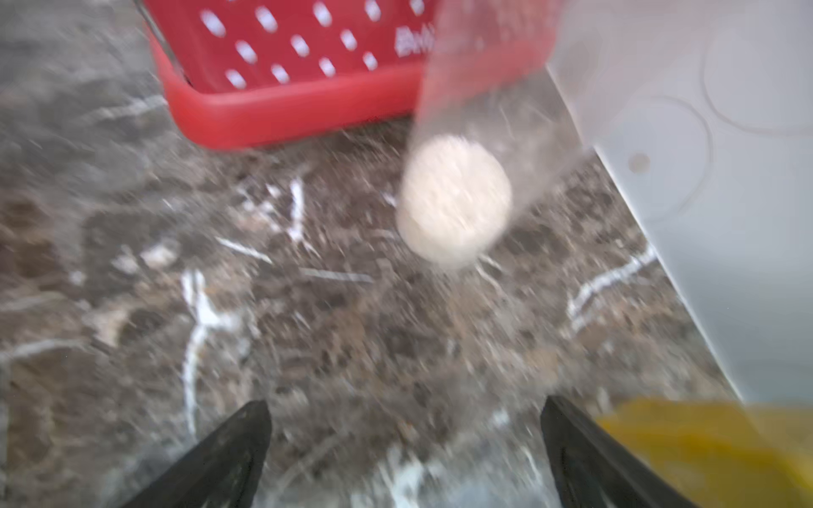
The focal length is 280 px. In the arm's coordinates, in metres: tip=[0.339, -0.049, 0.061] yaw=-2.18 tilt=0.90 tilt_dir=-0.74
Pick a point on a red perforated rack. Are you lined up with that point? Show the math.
Red perforated rack: pixel (308, 66)
Spot straight below the gripper: (390, 406)
Error right in the image ≈ -0.052 m
Error up in the image ≈ 0.144 m
Image right, in the arm's axes = (cos(yaw), sin(yaw)) = (cos(-2.18), sin(-2.18)) = (-0.572, -0.820)
Image up, in the arm's axes = (-sin(yaw), cos(yaw)) = (0.820, -0.572)
Move = error right × image right + error up × image up = -0.052 × (-0.572, -0.820) + 0.144 × (0.820, -0.572) = (0.148, -0.040) m
Goal = tip + move = (0.339, -0.049) + (0.148, -0.040) = (0.487, -0.089) m
Distance to move = √(0.148² + (-0.040)²) = 0.153 m
Lined up (within 0.02 m)? 0.153 ≥ 0.02, so no
